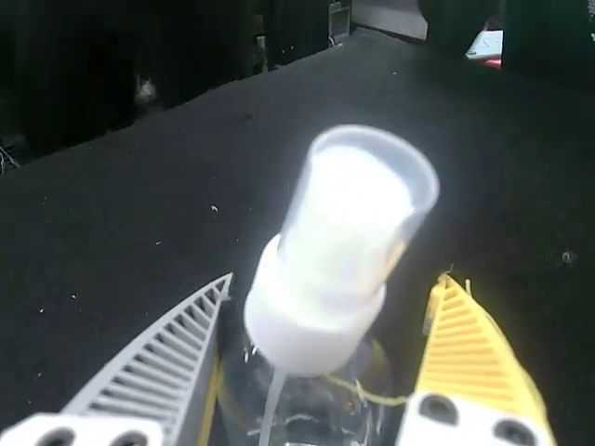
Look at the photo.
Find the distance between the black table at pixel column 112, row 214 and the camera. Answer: 13.0in
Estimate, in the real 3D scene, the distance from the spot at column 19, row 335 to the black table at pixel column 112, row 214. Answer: 4.5in
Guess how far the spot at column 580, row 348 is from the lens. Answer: 7.4in
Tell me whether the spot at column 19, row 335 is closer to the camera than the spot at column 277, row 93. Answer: yes
